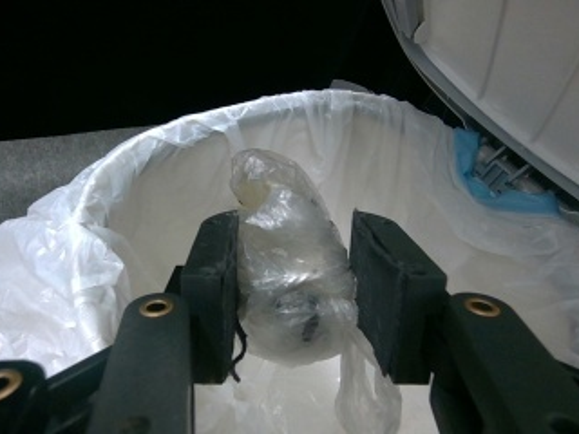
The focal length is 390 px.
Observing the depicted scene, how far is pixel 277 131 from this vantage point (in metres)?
0.21

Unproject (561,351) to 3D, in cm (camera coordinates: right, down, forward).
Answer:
(11.2, 5.6, 16.9)

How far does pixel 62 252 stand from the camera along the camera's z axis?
12.1cm

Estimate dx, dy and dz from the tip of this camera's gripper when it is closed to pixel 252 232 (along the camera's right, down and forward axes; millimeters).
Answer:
(-10, -2, -12)

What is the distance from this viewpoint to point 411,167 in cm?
22.3

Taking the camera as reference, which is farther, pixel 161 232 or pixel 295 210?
pixel 161 232

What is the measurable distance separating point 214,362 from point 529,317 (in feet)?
0.58

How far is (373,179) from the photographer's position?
0.25m

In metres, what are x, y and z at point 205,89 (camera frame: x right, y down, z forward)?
(-0.253, -0.383, 1.162)

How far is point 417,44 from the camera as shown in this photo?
20.6 cm

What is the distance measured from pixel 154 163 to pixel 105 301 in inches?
2.77

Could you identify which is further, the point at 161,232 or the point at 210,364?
the point at 161,232

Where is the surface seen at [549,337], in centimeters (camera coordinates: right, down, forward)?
(11.4, 5.3, 18.1)

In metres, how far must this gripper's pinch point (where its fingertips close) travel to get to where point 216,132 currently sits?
0.09

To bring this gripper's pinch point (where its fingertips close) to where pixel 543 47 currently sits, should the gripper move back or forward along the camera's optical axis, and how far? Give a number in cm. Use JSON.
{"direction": "forward", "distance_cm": 3.4}

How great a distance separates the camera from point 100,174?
0.14 metres

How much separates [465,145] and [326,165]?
0.08 m

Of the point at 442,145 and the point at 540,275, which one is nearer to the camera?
the point at 540,275

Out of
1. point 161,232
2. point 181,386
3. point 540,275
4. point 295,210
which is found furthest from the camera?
point 161,232

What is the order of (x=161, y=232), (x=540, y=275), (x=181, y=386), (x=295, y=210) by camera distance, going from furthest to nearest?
(x=161, y=232) → (x=540, y=275) → (x=295, y=210) → (x=181, y=386)

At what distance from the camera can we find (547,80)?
156 millimetres

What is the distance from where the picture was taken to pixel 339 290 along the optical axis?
9.7 cm

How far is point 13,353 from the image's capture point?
133mm

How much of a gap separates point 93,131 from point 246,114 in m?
1.10

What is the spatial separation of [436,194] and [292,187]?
0.12 metres

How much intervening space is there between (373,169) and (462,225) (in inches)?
2.58

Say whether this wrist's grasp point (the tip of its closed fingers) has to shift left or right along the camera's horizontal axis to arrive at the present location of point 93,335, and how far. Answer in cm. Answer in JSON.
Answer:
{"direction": "left", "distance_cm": 5.4}
